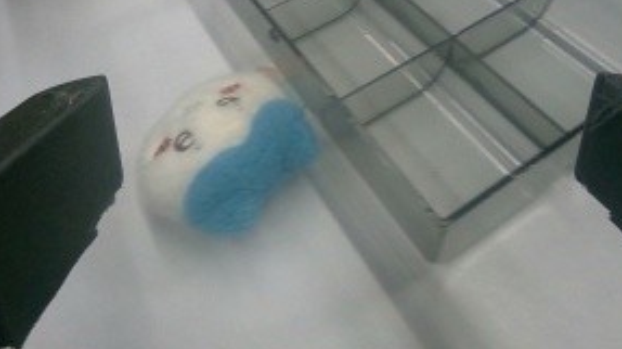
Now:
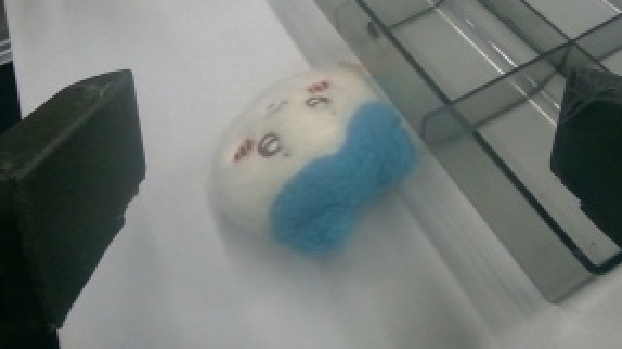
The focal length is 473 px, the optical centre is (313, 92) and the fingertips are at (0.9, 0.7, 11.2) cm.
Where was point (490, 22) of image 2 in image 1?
[392, 24]
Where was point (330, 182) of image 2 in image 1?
[235, 170]
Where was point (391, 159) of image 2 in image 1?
[292, 147]
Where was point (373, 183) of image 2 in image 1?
[277, 169]
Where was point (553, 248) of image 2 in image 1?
[426, 218]
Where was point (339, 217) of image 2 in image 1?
[245, 200]
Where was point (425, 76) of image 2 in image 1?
[319, 76]
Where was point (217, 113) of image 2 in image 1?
[148, 119]
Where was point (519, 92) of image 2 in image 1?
[414, 85]
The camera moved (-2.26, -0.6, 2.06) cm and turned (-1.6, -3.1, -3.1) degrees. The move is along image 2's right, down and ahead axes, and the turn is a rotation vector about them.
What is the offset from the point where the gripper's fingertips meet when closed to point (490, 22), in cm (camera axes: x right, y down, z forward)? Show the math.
Same point in image 1: (392, 24)
Lens distortion: small
Without the rotation = (392, 24) rotated by (1.6, 3.1, 3.1) degrees = (423, 15)
Parallax in x = 423 − 490 = -67 px
Pixels from centre = 423 − 313 = 110 px
Depth = (focal length × move right − pixels from centre × move ahead) / parallax = (473 × (-2.26) − 110 × 2.06) / (-67) = (-1068.98 − 226.6) / (-67) = -1295.58 / (-67) = 19.3 cm
Right of the camera = (x − centre x) × depth / focal length = (490 − 313) × 19.3 / 473 = 7.2 cm
Down from the camera = (y − centre y) × depth / focal length = (22 − 92) × 19.3 / 473 = -2.9 cm
From the fingertips = (right, down, depth) − fingertips = (7.2, -2.9, 19.3) − (0.9, 0.7, 11.2) = (6.3, -3.6, 8.1) cm
Between the fingers? no
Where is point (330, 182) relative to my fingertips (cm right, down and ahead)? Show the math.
Same point in image 1: (235, 170)
Lens distortion: small
Without the rotation = (235, 170) rotated by (1.6, 3.1, 3.1) degrees = (258, 152)
Parallax in x = 258 − 330 = -72 px
Pixels from centre = 258 − 313 = -55 px
Depth = (focal length × move right − pixels from centre × move ahead) / parallax = (473 × (-2.26) − (-55) × 2.06) / (-72) = (-1068.98 − (-113.3)) / (-72) = -955.68 / (-72) = 13.3 cm
Right of the camera = (x − centre x) × depth / focal length = (330 − 313) × 13.3 / 473 = 0.5 cm
Down from the camera = (y − centre y) × depth / focal length = (182 − 92) × 13.3 / 473 = 2.5 cm
From the fingertips = (right, down, depth) − fingertips = (0.5, 2.5, 13.3) − (0.9, 0.7, 11.2) = (-0.4, 1.8, 2.1) cm
Between the fingers? no
